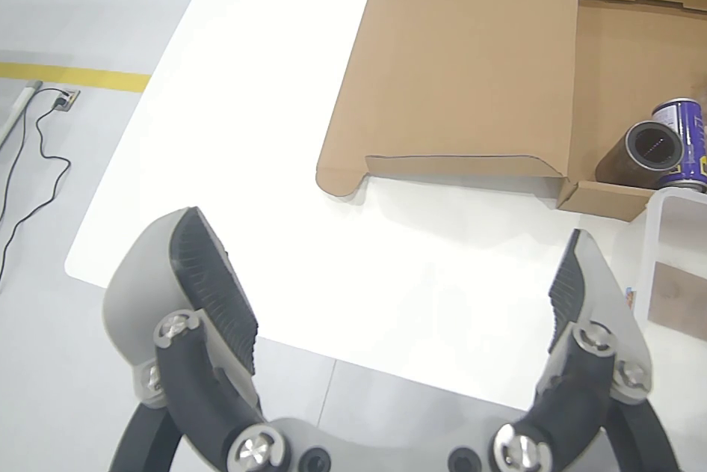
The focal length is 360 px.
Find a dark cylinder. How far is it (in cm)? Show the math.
Pixel: (647, 151)
Edge pixels: (619, 140), (658, 179)
Span in the image = √((658 − 619)² + (179 − 140)²) = 55 px
True span ≈ 4.7 cm
Distance = focal length × true span / span in the image = 360 × 4.7 / 55 = 30.8 cm
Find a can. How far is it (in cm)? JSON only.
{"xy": [681, 113], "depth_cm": 34.2}
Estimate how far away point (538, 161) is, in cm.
29.8
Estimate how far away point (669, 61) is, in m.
0.41
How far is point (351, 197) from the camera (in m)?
0.41
